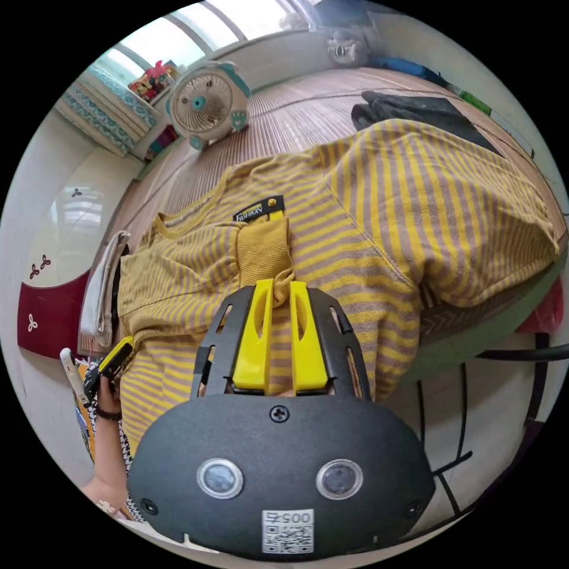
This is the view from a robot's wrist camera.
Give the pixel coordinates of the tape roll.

can't see any tape roll

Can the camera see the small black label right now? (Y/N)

Y

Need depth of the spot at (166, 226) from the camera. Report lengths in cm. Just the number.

36.3

